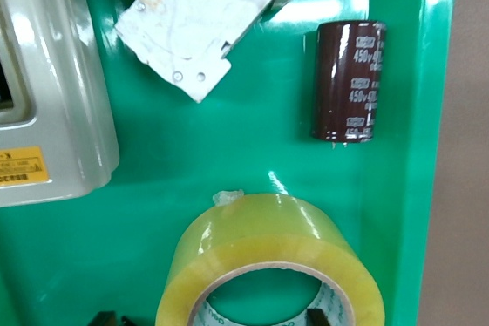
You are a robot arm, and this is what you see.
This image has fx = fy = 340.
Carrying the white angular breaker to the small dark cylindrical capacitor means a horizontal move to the right in the frame.
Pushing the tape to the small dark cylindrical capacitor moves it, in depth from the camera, closer
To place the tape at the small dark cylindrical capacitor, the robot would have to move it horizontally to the right in the image.
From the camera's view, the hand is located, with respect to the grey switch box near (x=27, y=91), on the right.
